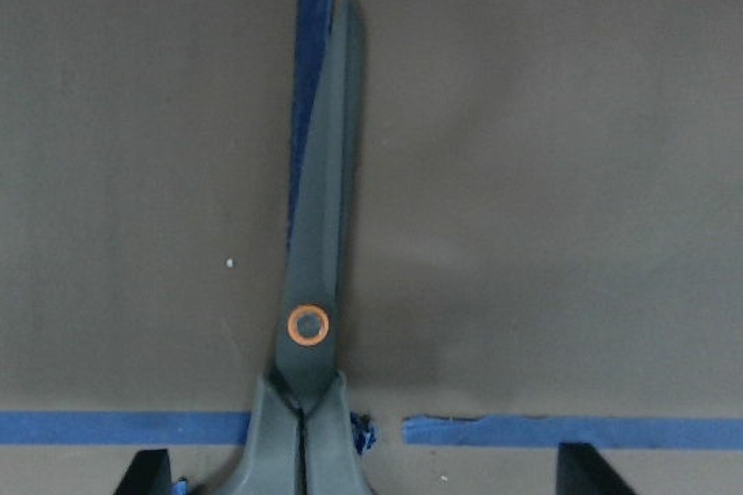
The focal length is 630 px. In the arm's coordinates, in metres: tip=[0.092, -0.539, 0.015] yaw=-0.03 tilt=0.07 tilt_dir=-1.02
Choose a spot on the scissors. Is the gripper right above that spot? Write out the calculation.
Scissors: at (299, 487)
Where the gripper would land: (353, 434)
Error right in the picture ~ -0.016 m
Error up in the picture ~ -0.014 m
Picture right, in the arm's axes = (cos(yaw), sin(yaw)) = (cos(-0.03), sin(-0.03)) = (1.000, -0.030)
Picture up, in the arm's axes = (-sin(yaw), cos(yaw)) = (0.030, 1.000)
Move = error right * picture right + error up * picture up = -0.016 * (1.000, -0.030) + (-0.014) * (0.030, 1.000) = (-0.016, -0.014) m
Target = tip + move = (0.092, -0.539) + (-0.016, -0.014) = (0.076, -0.553) m
Distance to move = sqrt((-0.016)**2 + (-0.014)**2) = 0.021 m
Lined up (within 0.02 m)? 0.021 >= 0.02, so no
